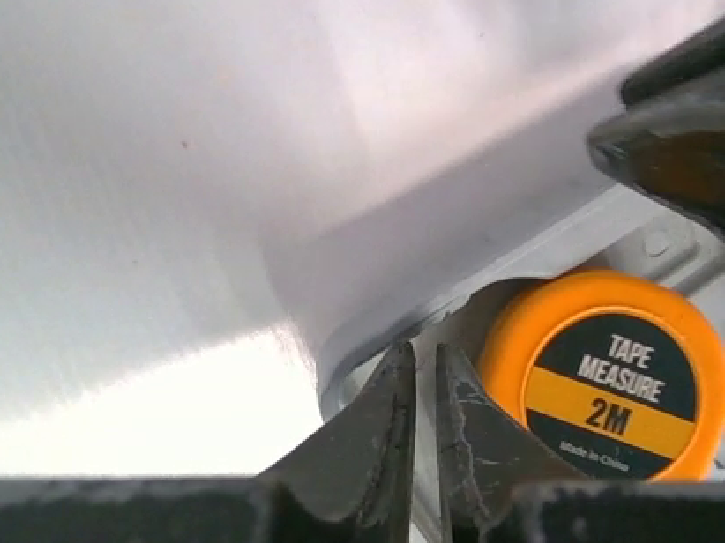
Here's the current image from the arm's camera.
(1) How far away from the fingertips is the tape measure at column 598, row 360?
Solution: 41 mm
